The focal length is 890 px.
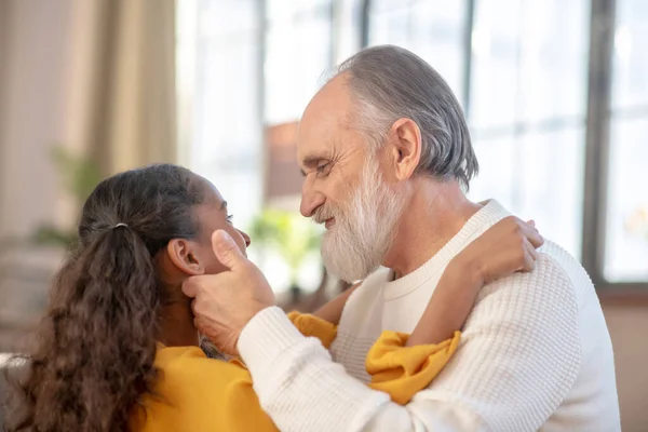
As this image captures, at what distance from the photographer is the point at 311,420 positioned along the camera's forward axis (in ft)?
5.05

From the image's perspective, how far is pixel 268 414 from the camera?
1613 mm

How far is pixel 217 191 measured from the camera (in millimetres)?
2029

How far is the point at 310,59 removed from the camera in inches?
256

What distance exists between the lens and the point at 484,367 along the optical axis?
5.24ft

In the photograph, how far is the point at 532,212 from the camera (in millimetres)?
4590

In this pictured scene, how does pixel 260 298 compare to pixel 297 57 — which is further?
pixel 297 57

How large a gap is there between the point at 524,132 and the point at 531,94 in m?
0.20

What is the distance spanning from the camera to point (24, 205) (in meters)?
8.01

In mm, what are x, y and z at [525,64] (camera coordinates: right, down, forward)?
(1077, -811, 4738)

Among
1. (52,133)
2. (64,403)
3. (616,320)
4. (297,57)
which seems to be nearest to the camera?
(64,403)

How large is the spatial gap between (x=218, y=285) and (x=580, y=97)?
3.10 m

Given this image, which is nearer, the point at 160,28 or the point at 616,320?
the point at 616,320

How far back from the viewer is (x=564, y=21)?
449 centimetres

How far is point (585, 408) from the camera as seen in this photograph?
5.82 ft

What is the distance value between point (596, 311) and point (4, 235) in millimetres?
6987

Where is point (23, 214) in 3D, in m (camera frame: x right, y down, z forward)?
(-2.71, -0.01, 7.99)

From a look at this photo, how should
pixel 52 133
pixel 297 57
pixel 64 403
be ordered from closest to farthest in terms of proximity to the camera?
pixel 64 403 → pixel 297 57 → pixel 52 133

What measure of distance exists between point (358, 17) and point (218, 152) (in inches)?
69.3

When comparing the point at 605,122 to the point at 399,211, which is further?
the point at 605,122

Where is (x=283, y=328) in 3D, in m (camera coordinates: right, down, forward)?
(-0.08, 0.21, 1.65)

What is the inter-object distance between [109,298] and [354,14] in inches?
184

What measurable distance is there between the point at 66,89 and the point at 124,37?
0.87 m
